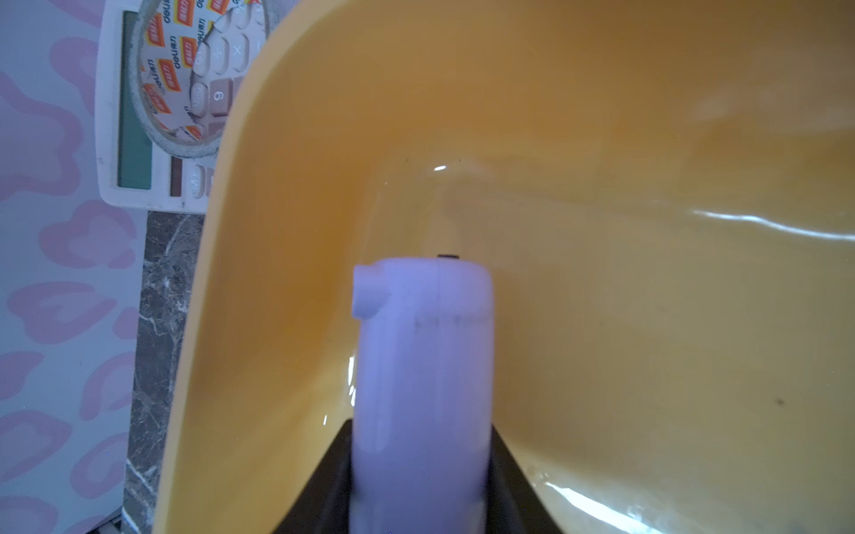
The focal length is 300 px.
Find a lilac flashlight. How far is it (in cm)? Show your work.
Position in the image: (421, 369)
Endpoints: (355, 395), (492, 396)
Apparent size = √((492 - 355)² + (396 - 395)²) = 137 px
True size ≈ 3.3 cm
Distance from the camera = focal length · true size / apparent size = 300 · 3.3 / 137 = 7.2 cm
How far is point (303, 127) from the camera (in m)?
0.09
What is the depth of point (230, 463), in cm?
11.4
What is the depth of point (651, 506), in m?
0.10
